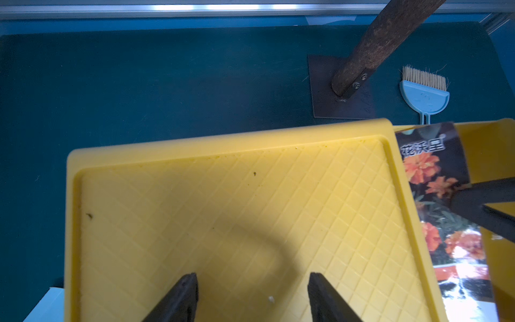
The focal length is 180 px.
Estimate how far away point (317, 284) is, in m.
0.08
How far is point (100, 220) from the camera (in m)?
0.10
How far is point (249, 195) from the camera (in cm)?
10.9
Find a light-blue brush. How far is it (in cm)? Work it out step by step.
Position in the image: (422, 86)
Endpoints: (400, 90), (447, 104)
Apparent size = √((447 − 400)² + (104 − 90)²) = 49 px
Real size ≈ 11.6 cm
Depth = focal length × real size / apparent size = 180 × 11.6 / 49 = 42.6 cm
